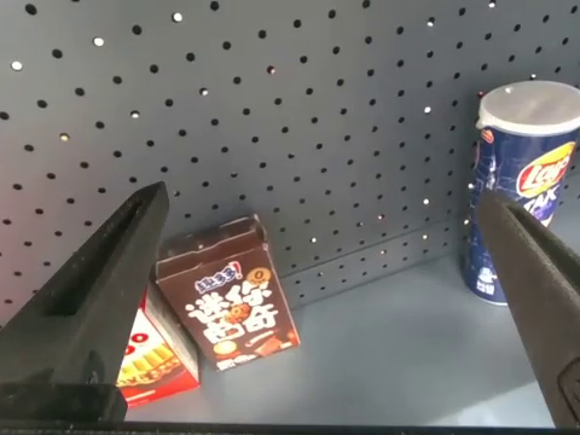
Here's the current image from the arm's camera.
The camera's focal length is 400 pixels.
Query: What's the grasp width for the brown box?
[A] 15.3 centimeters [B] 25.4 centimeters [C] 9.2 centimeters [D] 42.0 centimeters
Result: C
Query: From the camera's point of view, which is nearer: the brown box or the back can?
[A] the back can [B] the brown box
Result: A
